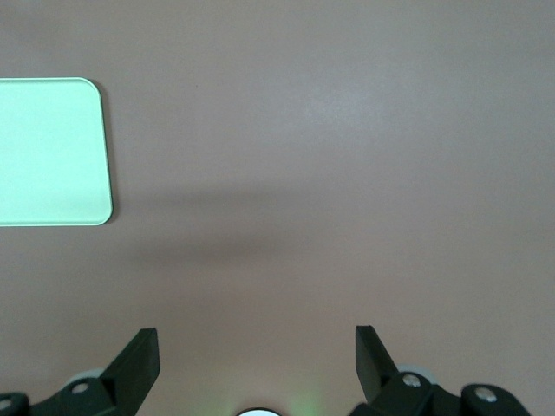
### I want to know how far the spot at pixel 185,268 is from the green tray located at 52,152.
32.3 cm

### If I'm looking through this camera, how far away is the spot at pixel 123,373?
11.5 cm

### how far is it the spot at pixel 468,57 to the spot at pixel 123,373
66.2 cm

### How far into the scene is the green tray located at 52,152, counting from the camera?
61.2 cm

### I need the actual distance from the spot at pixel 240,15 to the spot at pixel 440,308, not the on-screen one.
65.4 cm

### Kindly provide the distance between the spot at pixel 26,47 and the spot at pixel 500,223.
90.7 cm

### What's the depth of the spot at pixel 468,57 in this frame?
56.3 cm

